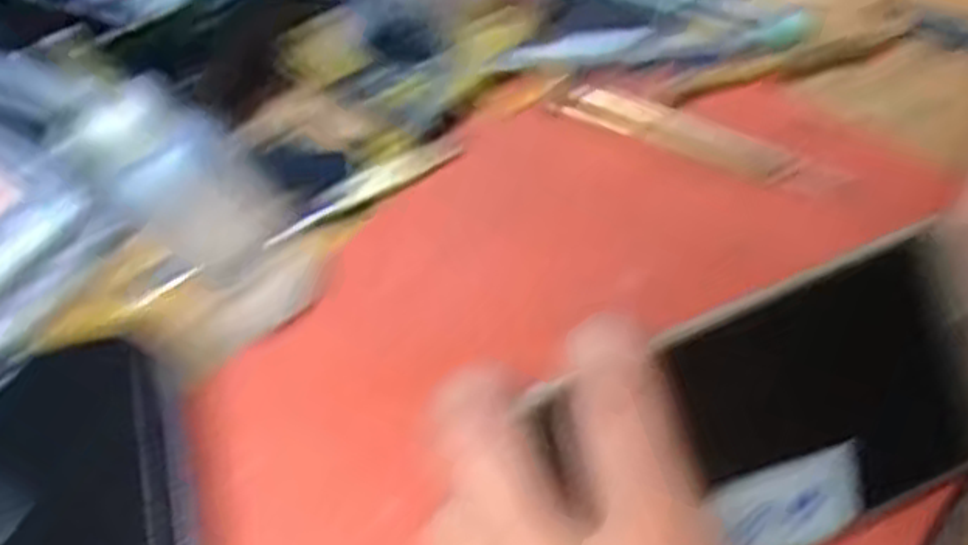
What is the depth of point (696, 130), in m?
0.362
